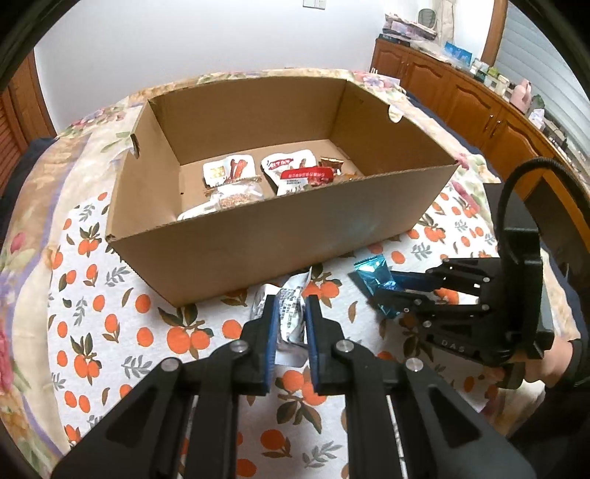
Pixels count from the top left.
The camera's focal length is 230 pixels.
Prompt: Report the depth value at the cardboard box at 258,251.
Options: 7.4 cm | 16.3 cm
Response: 16.3 cm

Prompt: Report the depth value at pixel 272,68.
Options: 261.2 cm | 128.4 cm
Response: 128.4 cm

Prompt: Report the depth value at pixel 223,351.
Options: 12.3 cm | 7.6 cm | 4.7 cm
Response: 7.6 cm

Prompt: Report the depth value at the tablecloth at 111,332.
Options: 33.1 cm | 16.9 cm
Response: 16.9 cm

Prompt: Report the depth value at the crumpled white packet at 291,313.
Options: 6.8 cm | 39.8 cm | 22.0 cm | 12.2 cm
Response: 12.2 cm

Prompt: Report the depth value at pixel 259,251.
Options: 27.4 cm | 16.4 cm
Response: 16.4 cm

